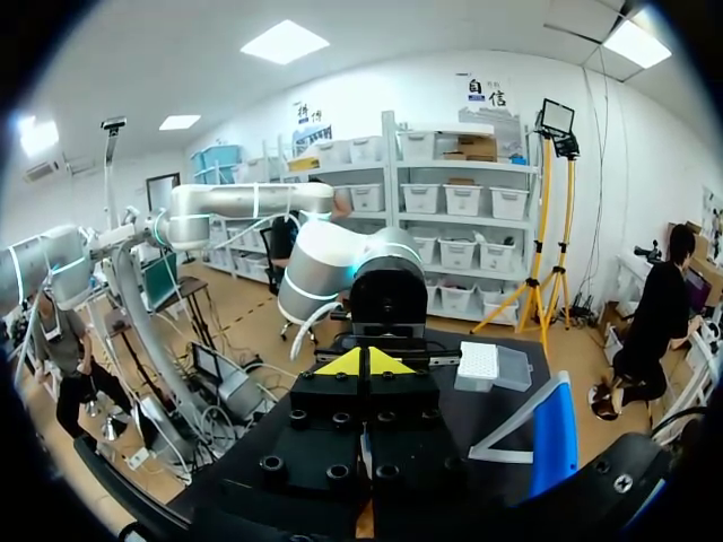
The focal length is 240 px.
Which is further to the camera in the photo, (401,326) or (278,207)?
(278,207)

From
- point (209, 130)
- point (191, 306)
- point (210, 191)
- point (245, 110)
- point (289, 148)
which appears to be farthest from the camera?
point (209, 130)

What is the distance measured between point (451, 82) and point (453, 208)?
1316mm

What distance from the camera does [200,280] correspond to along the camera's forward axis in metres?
1.326

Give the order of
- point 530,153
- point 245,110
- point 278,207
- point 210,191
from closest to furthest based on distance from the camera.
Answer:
point 210,191, point 278,207, point 530,153, point 245,110

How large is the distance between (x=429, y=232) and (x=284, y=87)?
103.76 inches

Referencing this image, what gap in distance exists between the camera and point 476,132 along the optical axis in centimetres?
145.7

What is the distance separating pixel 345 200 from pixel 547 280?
189.2 centimetres

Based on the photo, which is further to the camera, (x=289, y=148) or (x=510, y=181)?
(x=289, y=148)

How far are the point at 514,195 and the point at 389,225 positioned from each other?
102.3 cm

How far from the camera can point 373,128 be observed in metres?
2.183

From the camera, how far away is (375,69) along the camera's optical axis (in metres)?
1.915

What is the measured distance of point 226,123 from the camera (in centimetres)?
305.7

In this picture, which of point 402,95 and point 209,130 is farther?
point 209,130

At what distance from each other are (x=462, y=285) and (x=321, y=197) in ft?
5.760

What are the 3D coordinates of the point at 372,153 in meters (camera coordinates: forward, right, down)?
(1.832, 0.049, -0.919)

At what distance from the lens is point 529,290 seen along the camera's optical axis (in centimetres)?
148.1

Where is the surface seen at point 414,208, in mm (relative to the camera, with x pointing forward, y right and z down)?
(1805, 372, -433)

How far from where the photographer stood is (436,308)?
2.034m

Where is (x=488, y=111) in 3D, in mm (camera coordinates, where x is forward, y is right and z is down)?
(1646, 1121, -1400)

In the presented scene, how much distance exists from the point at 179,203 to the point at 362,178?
6.665ft

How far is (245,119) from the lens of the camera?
2847mm

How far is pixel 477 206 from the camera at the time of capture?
1.591m
